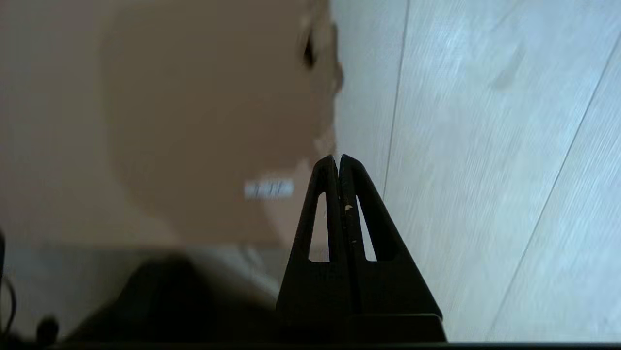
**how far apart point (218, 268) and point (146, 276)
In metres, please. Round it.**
0.11 m

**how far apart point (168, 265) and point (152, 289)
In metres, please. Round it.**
0.06 m

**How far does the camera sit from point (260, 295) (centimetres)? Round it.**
55 cm

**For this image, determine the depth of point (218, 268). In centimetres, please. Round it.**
53 cm

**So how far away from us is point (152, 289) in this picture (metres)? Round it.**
0.45 m

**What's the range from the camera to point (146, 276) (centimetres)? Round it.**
47 cm

